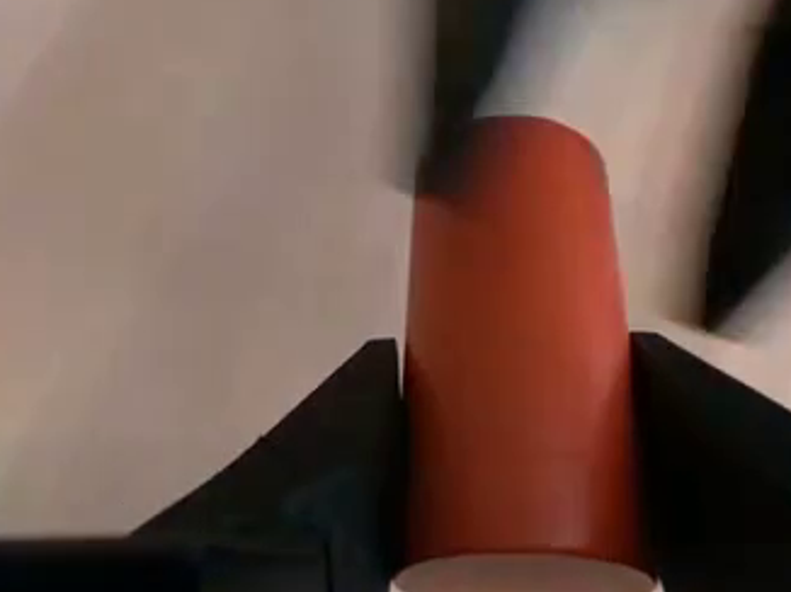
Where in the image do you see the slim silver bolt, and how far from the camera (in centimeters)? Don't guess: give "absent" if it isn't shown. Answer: absent
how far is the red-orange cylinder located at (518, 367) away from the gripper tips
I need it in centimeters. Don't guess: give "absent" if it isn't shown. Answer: 2 cm.
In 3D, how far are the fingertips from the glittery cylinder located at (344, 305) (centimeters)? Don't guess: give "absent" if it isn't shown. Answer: absent
